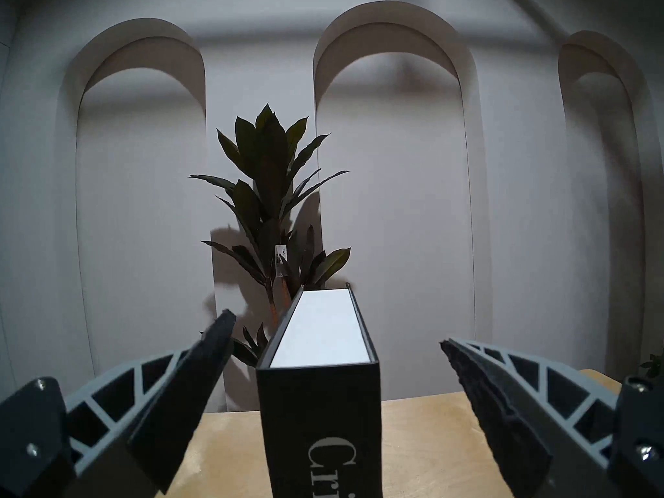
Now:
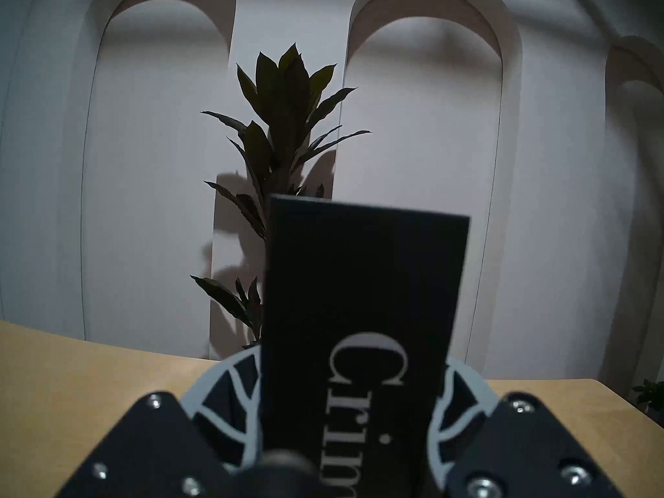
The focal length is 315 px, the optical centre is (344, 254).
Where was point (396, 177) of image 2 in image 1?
[378, 206]
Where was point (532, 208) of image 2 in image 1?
[510, 214]
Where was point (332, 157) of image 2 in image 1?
[317, 198]
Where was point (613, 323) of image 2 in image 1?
[610, 307]
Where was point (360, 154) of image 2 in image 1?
[343, 191]
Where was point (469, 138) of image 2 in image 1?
[440, 159]
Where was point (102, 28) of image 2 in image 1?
[77, 101]
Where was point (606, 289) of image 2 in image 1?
[596, 276]
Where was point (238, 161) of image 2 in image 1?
[229, 216]
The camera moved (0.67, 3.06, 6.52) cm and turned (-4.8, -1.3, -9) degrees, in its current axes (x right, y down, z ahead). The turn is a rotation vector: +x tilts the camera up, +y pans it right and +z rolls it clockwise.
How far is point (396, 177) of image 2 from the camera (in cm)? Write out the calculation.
In image 1: (378, 206)
Lens distortion: small
Corrected for the turn = (378, 206) rotated by (4.8, 1.3, 9) degrees = (395, 185)
Shift in y = 185 - 177 = 8 px, too small to triangulate
Depth by eye ~ 152.7 cm
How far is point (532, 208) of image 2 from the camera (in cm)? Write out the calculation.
In image 1: (510, 214)
Lens distortion: too large to triangulate
Depth by eye ~ 137.2 cm
